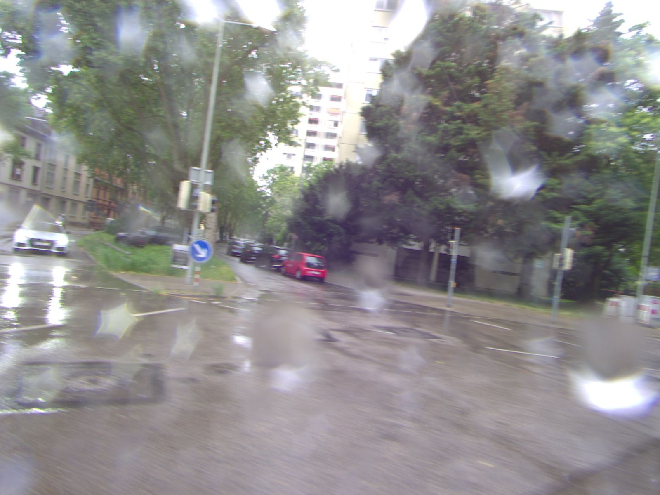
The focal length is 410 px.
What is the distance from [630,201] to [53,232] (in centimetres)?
2715

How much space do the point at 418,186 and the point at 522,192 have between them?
5385 millimetres

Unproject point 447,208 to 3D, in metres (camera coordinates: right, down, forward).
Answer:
(6.42, -2.01, 22.08)

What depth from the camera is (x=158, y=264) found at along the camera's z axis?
52.4 ft

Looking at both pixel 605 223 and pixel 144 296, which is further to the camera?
pixel 605 223

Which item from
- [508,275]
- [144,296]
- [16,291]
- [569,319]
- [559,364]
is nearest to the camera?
[559,364]

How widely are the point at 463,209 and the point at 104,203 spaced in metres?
75.5

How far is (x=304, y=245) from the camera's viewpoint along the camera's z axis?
118ft

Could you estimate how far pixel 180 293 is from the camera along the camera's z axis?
1102 cm

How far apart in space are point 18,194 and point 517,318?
60.5 meters

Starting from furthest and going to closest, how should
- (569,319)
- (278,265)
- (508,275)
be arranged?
(508,275), (278,265), (569,319)

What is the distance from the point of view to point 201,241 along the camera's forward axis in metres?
11.3

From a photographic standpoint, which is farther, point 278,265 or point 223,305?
point 278,265

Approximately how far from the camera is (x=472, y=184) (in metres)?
22.8

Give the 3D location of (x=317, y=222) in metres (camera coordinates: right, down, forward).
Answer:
(-0.94, -1.73, 29.89)

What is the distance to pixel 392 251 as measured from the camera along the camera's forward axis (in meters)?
37.1

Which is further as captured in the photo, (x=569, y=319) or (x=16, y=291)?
(x=569, y=319)

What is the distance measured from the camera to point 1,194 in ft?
164

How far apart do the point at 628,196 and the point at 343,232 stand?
1723 centimetres

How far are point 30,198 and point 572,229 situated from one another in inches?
2471

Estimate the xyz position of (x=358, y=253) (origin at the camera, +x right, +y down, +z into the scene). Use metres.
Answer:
(2.70, 0.49, 37.65)

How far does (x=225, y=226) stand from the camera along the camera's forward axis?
1141cm

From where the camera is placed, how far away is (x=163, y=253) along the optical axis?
19.3 m
